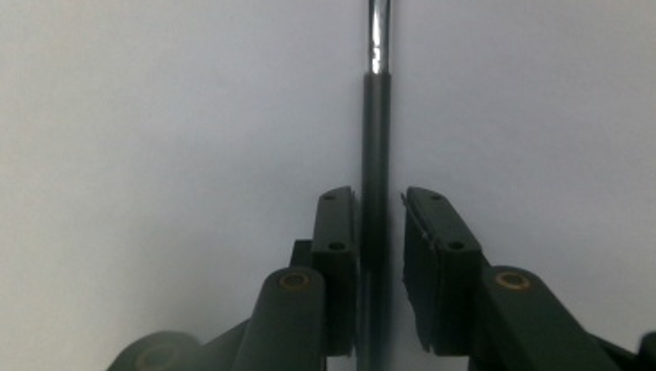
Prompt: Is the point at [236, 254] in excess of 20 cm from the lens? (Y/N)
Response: N

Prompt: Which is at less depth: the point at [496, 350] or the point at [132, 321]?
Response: point at [496, 350]

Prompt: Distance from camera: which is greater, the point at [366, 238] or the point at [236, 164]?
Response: point at [236, 164]

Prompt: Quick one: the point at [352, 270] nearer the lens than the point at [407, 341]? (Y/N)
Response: Y

